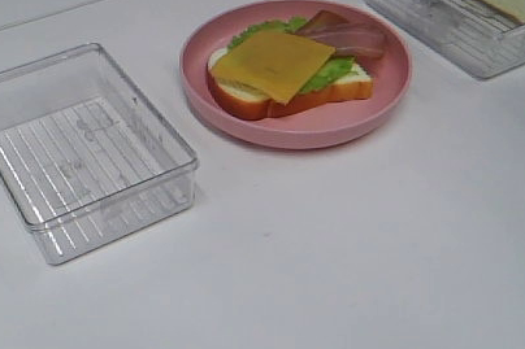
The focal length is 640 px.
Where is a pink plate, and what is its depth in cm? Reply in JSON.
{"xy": [334, 123], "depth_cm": 56.3}
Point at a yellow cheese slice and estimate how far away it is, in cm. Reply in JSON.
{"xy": [273, 62], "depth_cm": 57.7}
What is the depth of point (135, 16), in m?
0.700
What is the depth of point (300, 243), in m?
0.478
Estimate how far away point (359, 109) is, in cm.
57.4
